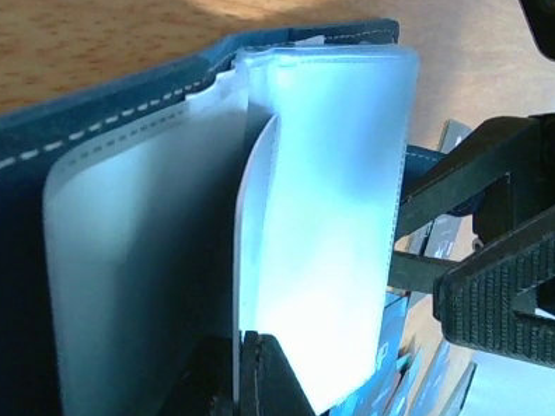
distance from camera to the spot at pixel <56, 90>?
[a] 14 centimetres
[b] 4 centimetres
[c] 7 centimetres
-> [c] 7 centimetres
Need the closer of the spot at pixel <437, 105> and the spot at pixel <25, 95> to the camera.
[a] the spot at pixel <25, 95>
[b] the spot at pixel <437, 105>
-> [a] the spot at pixel <25, 95>
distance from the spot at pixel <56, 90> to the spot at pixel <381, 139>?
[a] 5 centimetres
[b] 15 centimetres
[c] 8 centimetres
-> [c] 8 centimetres
